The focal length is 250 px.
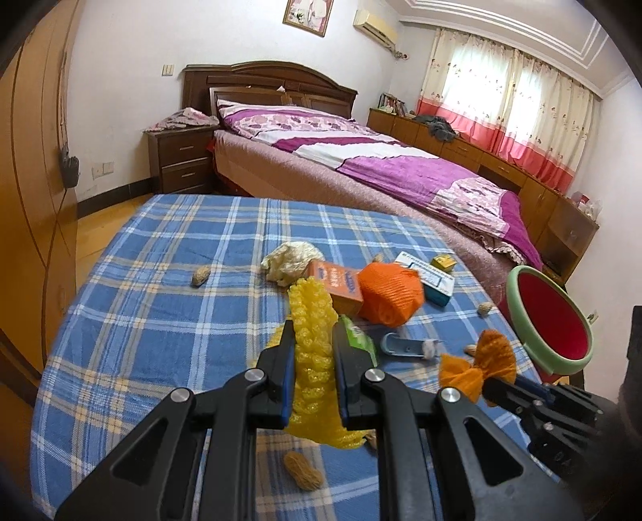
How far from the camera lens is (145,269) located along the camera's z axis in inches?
9.42

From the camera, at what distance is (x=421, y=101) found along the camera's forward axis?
266.0 centimetres

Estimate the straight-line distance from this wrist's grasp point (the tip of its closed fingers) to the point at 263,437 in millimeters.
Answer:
96

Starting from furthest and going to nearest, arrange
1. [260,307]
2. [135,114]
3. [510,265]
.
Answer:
[135,114]
[510,265]
[260,307]

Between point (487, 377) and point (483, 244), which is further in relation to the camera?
point (483, 244)

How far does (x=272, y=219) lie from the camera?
1.243 feet

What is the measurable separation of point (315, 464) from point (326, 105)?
2862mm

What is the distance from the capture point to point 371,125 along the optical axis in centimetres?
308.2

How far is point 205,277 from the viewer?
247 millimetres

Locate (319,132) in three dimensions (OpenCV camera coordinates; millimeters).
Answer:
(6, -961, 1609)

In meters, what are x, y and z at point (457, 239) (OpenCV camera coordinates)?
(0.459, -0.084, 0.720)

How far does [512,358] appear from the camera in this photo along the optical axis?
13.1 cm

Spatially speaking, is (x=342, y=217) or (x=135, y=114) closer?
(x=342, y=217)

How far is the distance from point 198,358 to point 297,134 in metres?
1.561

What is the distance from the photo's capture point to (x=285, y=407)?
0.068m

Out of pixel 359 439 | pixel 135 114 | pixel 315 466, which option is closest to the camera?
pixel 359 439

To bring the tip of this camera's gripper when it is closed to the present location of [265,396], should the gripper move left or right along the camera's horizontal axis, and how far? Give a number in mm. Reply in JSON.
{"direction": "left", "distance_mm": 17}

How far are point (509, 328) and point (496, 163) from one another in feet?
9.622

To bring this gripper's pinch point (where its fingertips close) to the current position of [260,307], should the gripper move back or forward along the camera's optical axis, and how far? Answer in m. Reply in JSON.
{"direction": "forward", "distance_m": 0.108}

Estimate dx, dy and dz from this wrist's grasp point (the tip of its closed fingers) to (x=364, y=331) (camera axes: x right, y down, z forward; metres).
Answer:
(0.047, 0.032, 0.108)

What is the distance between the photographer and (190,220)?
33.4 centimetres

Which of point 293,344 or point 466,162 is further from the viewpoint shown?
point 466,162

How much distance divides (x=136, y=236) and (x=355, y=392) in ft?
1.142

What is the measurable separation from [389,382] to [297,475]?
11.1 centimetres

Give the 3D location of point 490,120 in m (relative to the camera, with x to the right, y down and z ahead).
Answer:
(2.226, -1.870, 2.183)

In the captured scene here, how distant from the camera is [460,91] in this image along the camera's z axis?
2.287m

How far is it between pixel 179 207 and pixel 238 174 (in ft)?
3.664
